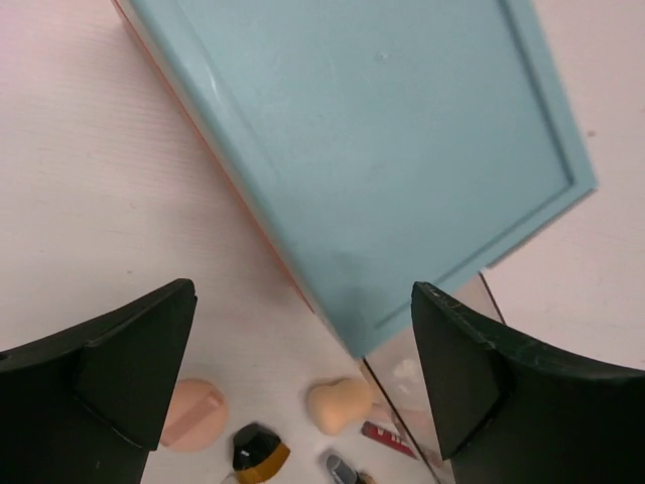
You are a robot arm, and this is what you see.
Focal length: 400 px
How much farther off is the spot at pixel (x=557, y=307) than the spot at pixel (x=74, y=428) (millimeters)? Answer: 329mm
Is the spot at pixel (x=353, y=292) at less than 80mm from the camera? Answer: No
Okay, the spot at pixel (x=405, y=449) versus the spot at pixel (x=358, y=328): which one's closer to the camera? Answer: The spot at pixel (x=358, y=328)
